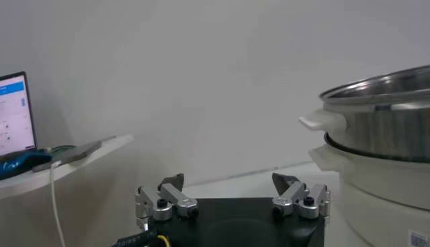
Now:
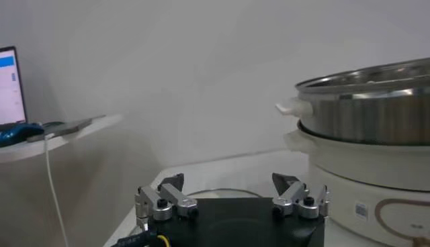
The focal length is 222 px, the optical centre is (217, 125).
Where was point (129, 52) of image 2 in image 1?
[137, 70]
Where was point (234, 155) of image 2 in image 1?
[251, 172]
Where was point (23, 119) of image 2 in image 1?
[32, 144]
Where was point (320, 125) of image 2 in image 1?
[355, 140]
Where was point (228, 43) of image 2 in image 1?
[239, 56]
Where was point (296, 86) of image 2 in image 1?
[321, 96]
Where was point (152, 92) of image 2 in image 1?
[162, 110]
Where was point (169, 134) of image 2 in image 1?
[181, 153]
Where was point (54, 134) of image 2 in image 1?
[60, 162]
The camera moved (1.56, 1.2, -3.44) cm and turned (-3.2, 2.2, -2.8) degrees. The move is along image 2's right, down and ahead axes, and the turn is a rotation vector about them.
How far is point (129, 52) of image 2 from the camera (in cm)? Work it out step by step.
Same point in image 1: (137, 70)
Lens distortion: small
With the camera's turn undone = (137, 70) rotated by (3.2, -2.2, 2.8) degrees = (129, 52)
Disparity in x = 129 - 129 = 0 px, too small to triangulate
Depth by eye ≈ 68.6 cm
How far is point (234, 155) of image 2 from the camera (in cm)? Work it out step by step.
Same point in image 1: (251, 172)
Lens distortion: small
With the camera's turn undone = (251, 172) rotated by (3.2, -2.2, 2.8) degrees = (240, 160)
Disparity in x = 240 - 234 = 6 px, too small to triangulate
Depth by eye ≈ 73.1 cm
